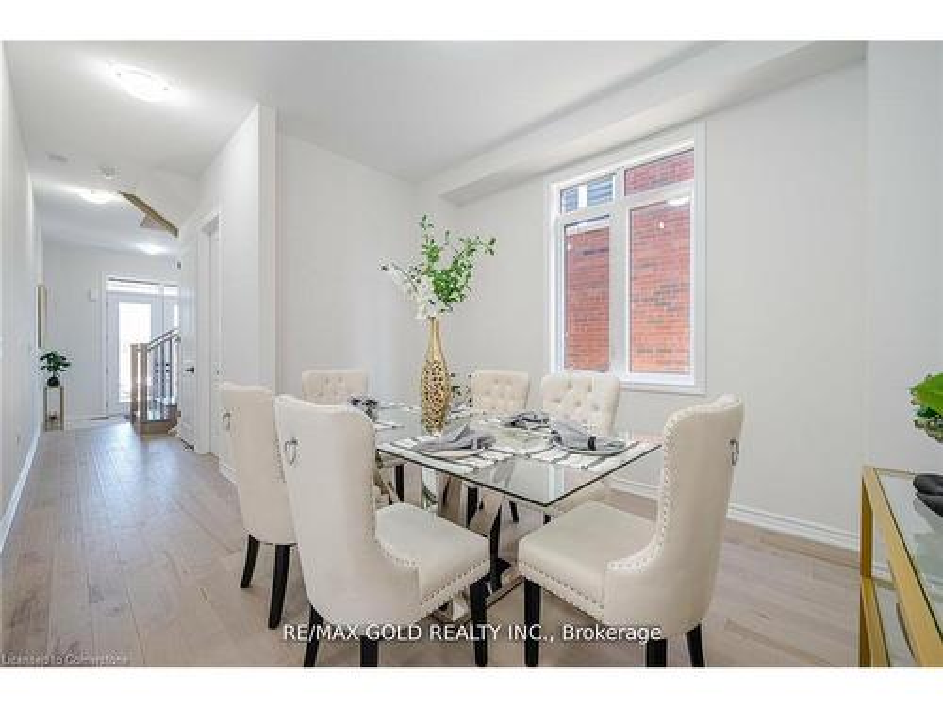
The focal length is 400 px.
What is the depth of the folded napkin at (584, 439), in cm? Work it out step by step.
Opposite edges: (549, 426), (624, 450)
Actual size: about 30.1 cm
Apparent size = sqrt((624 - 549)^2 + (450 - 426)^2) = 79 px
Depth = focal length * actual size / apparent size = 400 * 30.1 / 79 = 152.4 cm
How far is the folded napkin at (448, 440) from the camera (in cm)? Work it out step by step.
Opposite edges: (413, 445), (493, 439)
Actual size: about 30.0 cm
Apparent size = sqrt((493 - 413)^2 + (445 - 439)^2) = 80 px
Depth = focal length * actual size / apparent size = 400 * 30.0 / 80 = 150.0 cm
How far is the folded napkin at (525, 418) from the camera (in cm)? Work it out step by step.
Opposite edges: (500, 420), (549, 420)
Actual size: about 23.6 cm
Apparent size = 549 - 500 = 49 px
Depth = focal length * actual size / apparent size = 400 * 23.6 / 49 = 192.7 cm
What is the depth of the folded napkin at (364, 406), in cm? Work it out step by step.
Opposite edges: (349, 398), (377, 418)
Actual size: about 19.0 cm
Apparent size = sqrt((377 - 349)^2 + (418 - 398)^2) = 34 px
Depth = focal length * actual size / apparent size = 400 * 19.0 / 34 = 223.5 cm
